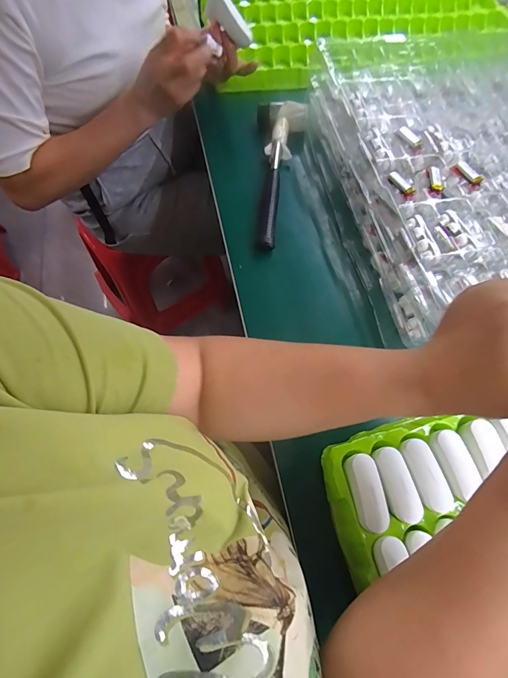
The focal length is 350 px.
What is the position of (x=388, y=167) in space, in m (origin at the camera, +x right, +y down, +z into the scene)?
(0.162, -0.206, 0.424)

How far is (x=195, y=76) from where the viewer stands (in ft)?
1.486

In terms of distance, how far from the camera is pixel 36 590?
0.146 m

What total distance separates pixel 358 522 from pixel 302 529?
0.227 meters

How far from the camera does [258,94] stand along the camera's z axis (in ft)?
1.954

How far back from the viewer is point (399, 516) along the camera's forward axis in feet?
1.023

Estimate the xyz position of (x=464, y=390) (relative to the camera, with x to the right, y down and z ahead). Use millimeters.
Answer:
(130, 32, 218)

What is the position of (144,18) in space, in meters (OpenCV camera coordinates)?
(-0.161, -0.468, 0.515)

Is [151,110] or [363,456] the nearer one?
[363,456]

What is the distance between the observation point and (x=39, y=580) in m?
0.147

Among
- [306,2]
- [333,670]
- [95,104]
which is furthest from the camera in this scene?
[306,2]

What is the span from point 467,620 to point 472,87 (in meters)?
0.636

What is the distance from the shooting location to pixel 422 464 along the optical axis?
33.2 centimetres

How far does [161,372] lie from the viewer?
0.253m

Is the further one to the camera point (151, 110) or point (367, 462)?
point (151, 110)

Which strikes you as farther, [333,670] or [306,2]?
[306,2]

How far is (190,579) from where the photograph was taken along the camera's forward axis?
20.0 cm

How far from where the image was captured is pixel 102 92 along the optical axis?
516 millimetres

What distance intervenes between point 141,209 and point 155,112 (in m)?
0.204

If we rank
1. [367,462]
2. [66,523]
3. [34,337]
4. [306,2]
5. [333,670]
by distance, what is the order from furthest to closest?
[306,2] > [367,462] > [333,670] > [34,337] > [66,523]

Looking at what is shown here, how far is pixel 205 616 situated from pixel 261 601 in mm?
31

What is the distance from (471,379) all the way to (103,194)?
648mm
